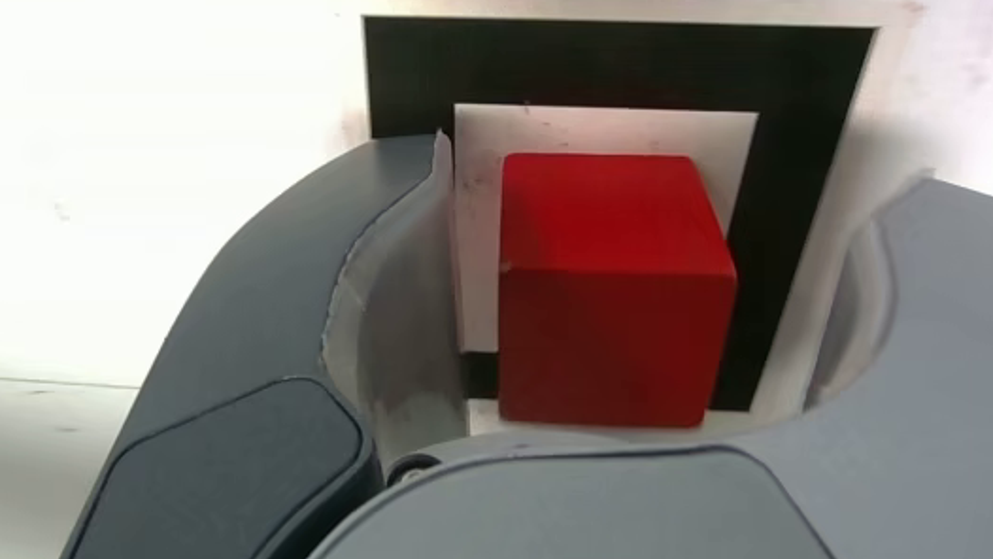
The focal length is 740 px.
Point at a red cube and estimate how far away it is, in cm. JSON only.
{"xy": [618, 276], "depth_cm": 12.6}
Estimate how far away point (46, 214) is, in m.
0.177
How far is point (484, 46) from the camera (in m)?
0.145
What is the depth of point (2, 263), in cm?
18.7
